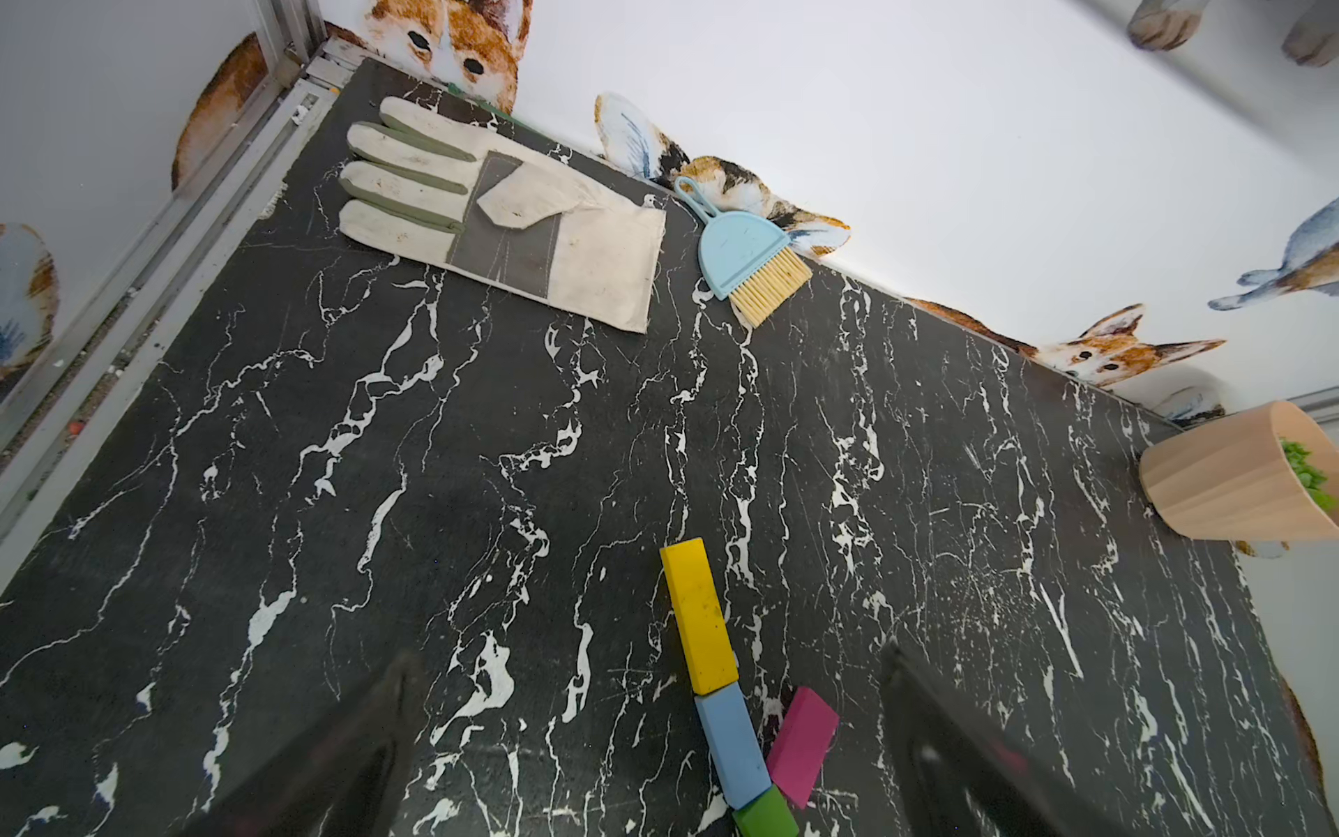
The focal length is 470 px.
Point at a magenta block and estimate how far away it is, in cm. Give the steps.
Pixel: (800, 745)
Edges: (776, 737), (825, 757)
Size in the image = √((825 - 776)² + (757 - 737)²) = 53 px
Actual size ≈ 3.5 cm
Distance from the camera = focal length × actual size / size in the image = 470 × 3.5 / 53 = 31.0 cm
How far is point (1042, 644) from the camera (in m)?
0.43
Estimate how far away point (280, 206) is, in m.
0.34
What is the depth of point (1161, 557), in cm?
53.3
